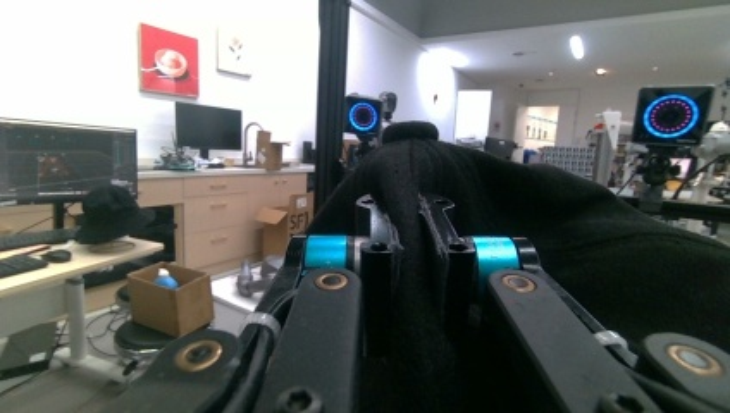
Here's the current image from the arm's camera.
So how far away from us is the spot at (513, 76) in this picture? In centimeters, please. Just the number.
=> 614.5
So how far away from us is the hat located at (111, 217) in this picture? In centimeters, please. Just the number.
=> 137.9
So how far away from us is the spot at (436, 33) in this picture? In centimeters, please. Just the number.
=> 576.1
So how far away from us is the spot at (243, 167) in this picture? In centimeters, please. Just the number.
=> 328.9
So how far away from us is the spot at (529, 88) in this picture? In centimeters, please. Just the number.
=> 606.2
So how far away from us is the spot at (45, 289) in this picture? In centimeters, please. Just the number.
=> 157.8
